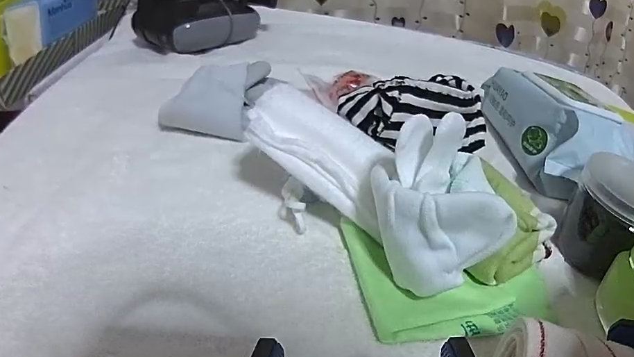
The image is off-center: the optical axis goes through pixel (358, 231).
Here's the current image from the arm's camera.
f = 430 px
1. Compute the position of the wipes pack relative to the camera in meters. Axis convention: x right, y down, z forward.
(0.141, -0.087, 0.292)
